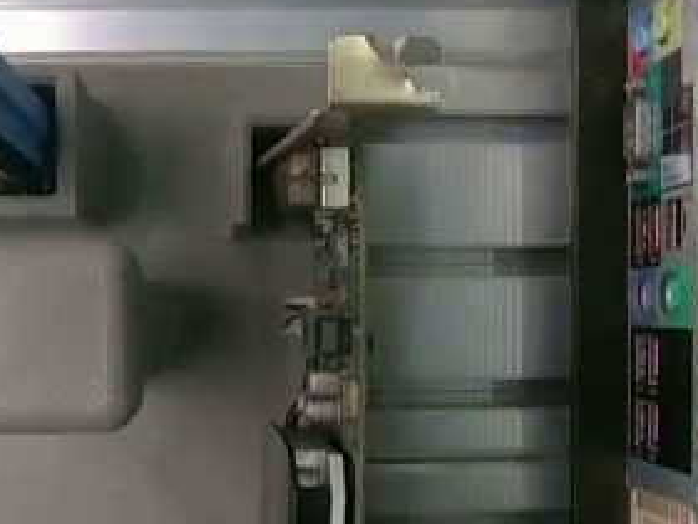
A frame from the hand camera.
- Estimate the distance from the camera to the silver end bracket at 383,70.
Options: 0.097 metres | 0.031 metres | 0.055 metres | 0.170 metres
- 0.170 metres
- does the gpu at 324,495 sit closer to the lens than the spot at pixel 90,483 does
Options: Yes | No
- Yes
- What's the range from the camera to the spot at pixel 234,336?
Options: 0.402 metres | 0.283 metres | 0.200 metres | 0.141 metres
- 0.283 metres
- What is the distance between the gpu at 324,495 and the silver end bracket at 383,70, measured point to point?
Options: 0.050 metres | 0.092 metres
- 0.092 metres
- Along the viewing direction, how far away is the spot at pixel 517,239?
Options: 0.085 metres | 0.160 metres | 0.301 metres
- 0.301 metres
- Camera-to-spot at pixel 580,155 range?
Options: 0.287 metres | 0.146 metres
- 0.287 metres
